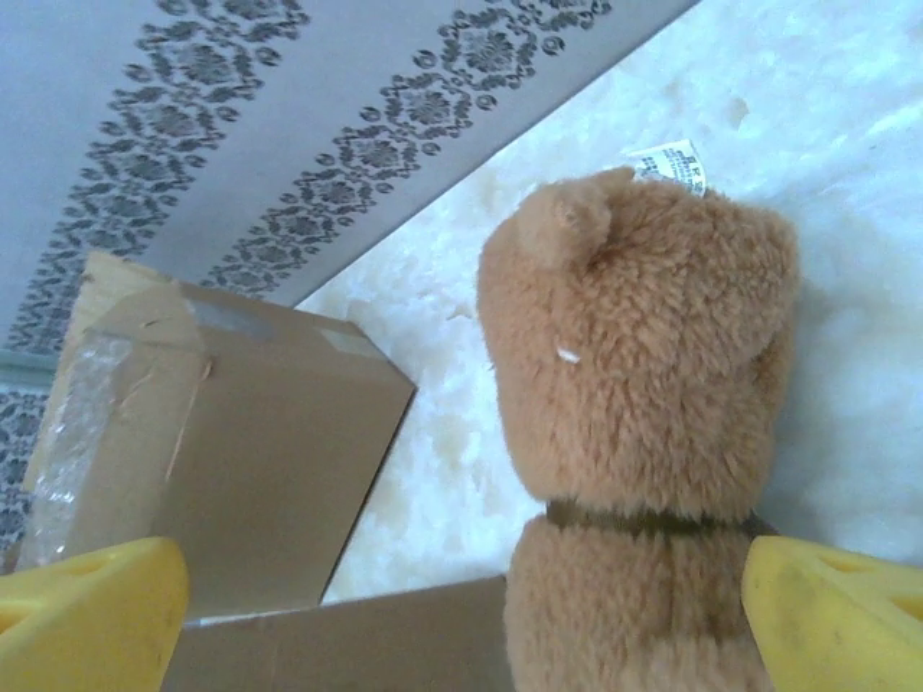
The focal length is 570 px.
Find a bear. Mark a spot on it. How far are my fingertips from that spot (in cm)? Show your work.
Where the fingertips would meet: pixel (465, 566), depth ~ 9.3 cm
Bear: pixel (635, 434), depth ~ 19.3 cm
Ahead = object depth - fingertip depth = 19.3 - 9.3 = 10.0 cm
Right of the fingertips ~ 5.8 cm
Down from the fingertips ~ -0.7 cm
Total distance = sqrt(ahead**2 + right**2 + down**2) = sqrt(10.0**2 + 5.8**2 + (-0.7)**2) = 11.6 cm
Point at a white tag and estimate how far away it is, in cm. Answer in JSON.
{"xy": [665, 163], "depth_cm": 20.8}
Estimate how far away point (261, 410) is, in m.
0.388
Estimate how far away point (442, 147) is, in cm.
43.8
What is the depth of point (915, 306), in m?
0.233
